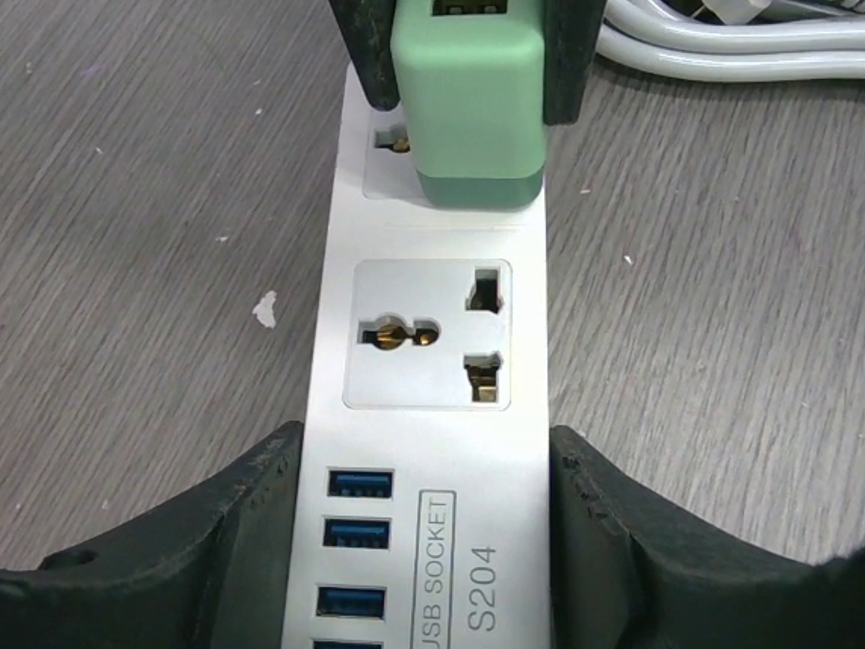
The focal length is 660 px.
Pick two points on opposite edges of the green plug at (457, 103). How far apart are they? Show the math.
Actual span ≈ 2.4 cm
Endpoints: (403, 105), (542, 100)
Apparent span = √((542 - 403)² + (105 - 100)²) = 139 px
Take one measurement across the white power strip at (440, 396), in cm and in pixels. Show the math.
Actual span ≈ 4.7 cm
Endpoints: (309, 396), (546, 396)
Apparent span = 546 - 309 = 237 px
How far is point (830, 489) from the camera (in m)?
0.146
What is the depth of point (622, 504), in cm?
9.6
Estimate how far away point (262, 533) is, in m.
0.109
